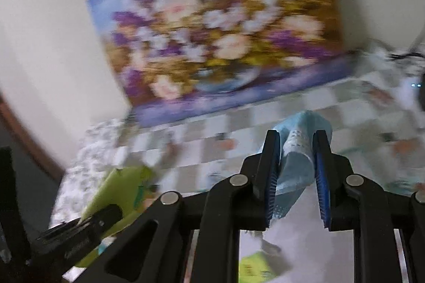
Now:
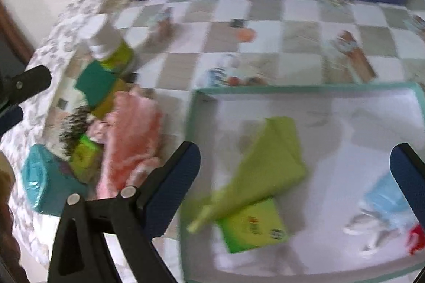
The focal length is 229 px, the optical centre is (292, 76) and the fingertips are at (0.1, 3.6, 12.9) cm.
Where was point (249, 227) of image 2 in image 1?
[244, 271]
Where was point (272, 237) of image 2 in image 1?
[263, 276]
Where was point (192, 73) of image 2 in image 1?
[196, 179]
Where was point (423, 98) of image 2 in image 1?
[371, 155]
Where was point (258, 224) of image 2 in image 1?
[251, 268]
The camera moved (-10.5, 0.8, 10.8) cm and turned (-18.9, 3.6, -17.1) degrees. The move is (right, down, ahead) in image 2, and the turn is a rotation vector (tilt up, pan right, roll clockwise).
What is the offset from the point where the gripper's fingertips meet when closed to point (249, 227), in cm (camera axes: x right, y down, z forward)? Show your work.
In image 1: (244, 271)
Lens distortion: too large to triangulate
Depth ~ 18.7 cm
Right of the camera ~ -4.3 cm
Down from the camera ~ 14.8 cm
Offset = (right, down, depth) - fingertips = (-4.3, 14.8, 18.7) - (0.1, 3.6, 12.9) = (-4.4, 11.2, 5.8) cm
If I closed now, would that point be between the fingertips? no
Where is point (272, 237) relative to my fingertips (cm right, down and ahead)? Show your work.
In image 1: (263, 276)
Lens distortion: too large to triangulate
Depth ~ 18.3 cm
Right of the camera ~ -1.9 cm
Down from the camera ~ 15.8 cm
Offset = (right, down, depth) - fingertips = (-1.9, 15.8, 18.3) - (0.1, 3.6, 12.9) = (-2.0, 12.2, 5.4) cm
If I closed now, would that point be between the fingertips? no
